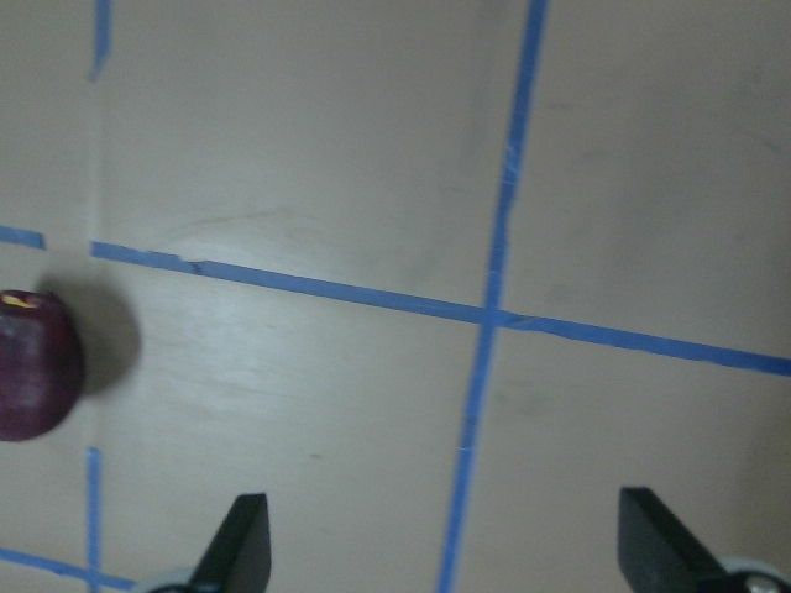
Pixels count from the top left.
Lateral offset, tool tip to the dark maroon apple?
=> 22.8 cm to the left
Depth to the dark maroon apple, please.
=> about 34.8 cm
